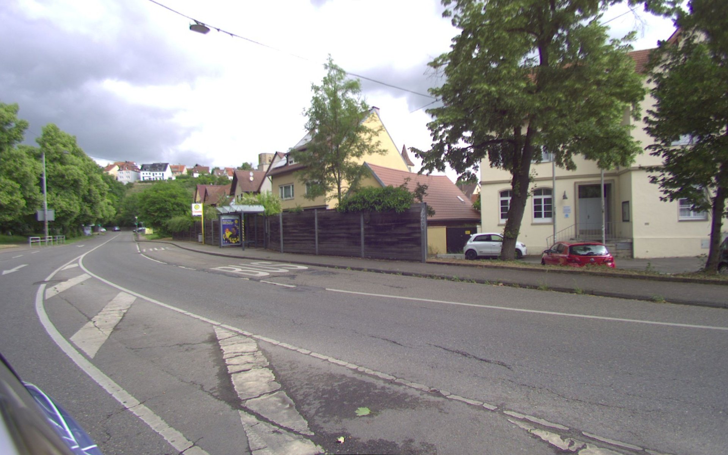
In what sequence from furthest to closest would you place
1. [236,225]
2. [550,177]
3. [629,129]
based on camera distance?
[236,225] → [550,177] → [629,129]

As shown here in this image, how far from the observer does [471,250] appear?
2291 centimetres

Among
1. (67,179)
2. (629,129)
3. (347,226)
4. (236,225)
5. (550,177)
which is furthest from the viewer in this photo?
(67,179)

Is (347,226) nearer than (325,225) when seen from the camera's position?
Yes

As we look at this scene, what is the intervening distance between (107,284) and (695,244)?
25.1m

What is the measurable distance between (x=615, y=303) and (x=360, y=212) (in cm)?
979

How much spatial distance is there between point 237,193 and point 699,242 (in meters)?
55.3

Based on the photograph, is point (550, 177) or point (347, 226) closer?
point (347, 226)

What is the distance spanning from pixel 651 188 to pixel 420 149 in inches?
517

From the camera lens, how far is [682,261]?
18.0 m

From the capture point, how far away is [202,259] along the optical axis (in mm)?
19964

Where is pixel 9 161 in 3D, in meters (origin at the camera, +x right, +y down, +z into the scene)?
(-31.41, -5.67, 34.04)

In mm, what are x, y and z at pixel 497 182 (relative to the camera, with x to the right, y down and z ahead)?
(8971, -2704, 24404)

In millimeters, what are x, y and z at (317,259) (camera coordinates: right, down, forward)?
(-1691, 1359, 15808)

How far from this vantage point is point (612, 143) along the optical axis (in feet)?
41.6

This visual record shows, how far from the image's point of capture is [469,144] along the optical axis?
17486mm

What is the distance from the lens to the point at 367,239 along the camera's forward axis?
15223 millimetres

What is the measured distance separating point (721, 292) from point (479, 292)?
426cm

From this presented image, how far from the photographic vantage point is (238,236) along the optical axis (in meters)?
26.6

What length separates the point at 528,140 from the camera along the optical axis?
13.2 meters

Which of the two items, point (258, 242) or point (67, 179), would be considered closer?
point (258, 242)

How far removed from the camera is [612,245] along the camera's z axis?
2010 cm

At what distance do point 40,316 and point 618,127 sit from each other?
16.2 metres
